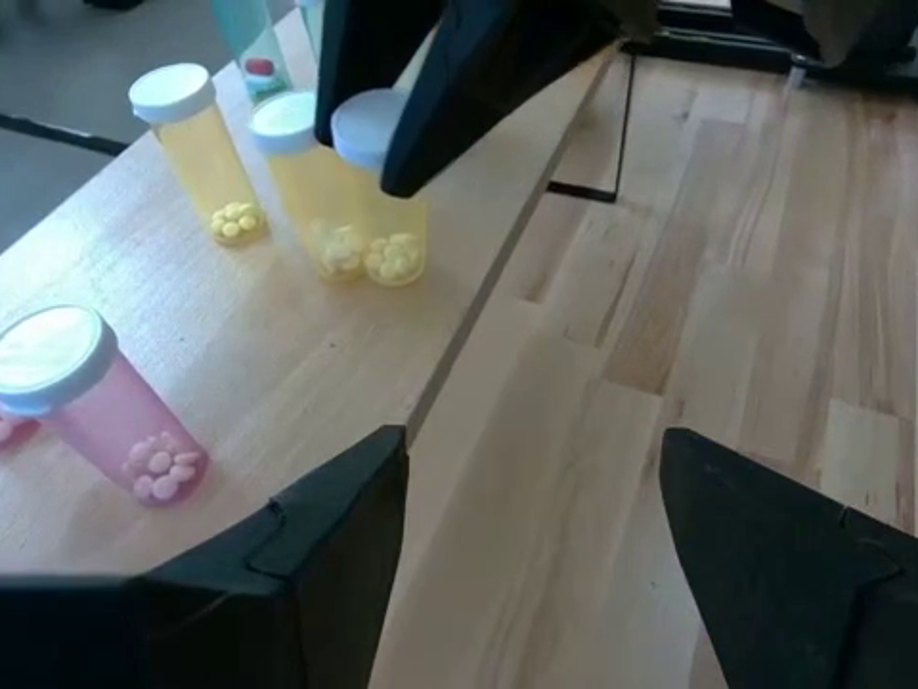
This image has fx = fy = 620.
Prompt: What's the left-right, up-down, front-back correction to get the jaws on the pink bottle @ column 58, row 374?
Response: Left 0.103 m, up 0.006 m, forward 0.025 m

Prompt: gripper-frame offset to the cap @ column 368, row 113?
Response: Left 0.042 m, up 0.058 m, forward 0.075 m

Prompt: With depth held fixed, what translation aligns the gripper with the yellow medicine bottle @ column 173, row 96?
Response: Left 0.114 m, up 0.064 m

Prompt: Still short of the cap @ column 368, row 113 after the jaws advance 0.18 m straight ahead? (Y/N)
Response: N

